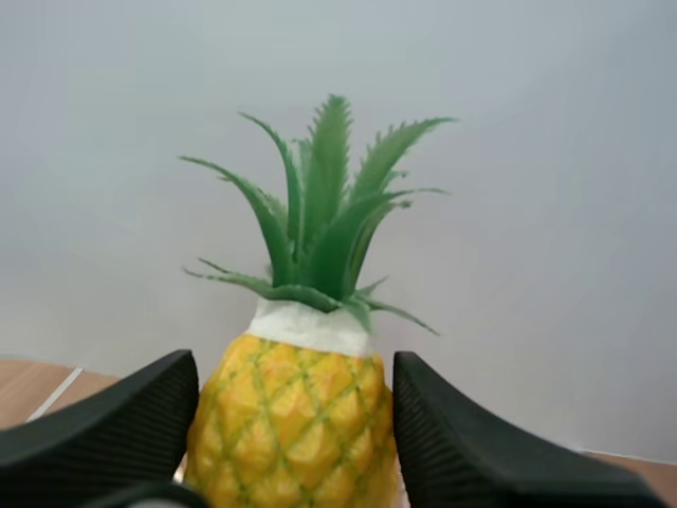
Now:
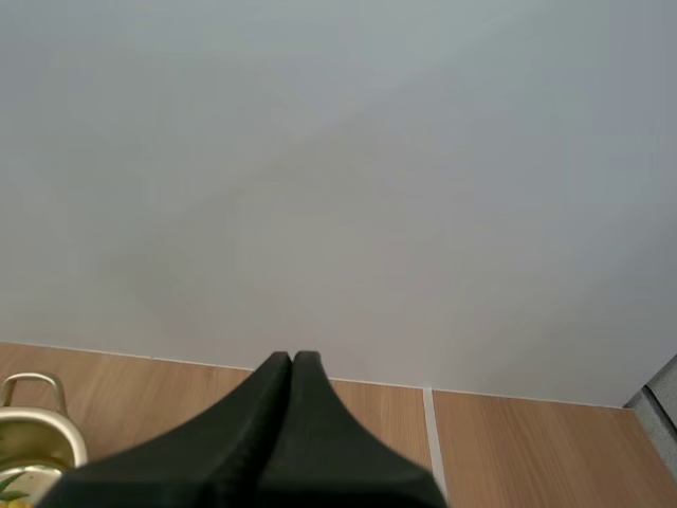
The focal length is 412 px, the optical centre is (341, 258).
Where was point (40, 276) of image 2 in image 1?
[160, 314]
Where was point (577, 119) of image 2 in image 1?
out of view
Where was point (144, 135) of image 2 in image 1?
[256, 168]
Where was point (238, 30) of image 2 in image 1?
[356, 42]
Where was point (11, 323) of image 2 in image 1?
[135, 358]
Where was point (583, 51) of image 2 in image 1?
out of view
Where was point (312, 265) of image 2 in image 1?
[436, 302]
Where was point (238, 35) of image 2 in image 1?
[356, 48]
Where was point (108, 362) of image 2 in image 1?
hidden
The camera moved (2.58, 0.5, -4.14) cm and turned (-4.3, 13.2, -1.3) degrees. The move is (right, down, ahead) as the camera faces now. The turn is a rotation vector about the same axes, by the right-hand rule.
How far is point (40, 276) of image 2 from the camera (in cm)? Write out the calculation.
In image 1: (160, 314)
Lens distortion: small
Corrected for the turn = (160, 314) rotated by (4.3, -13.2, 1.3) degrees = (32, 283)
Parallax in x = 32 - 40 = -8 px, too small to triangulate
Depth by eye ~ 43.1 cm
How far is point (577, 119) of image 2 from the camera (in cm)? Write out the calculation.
In image 1: out of view, so can't triangulate
Depth by eye ~ 29.7 cm
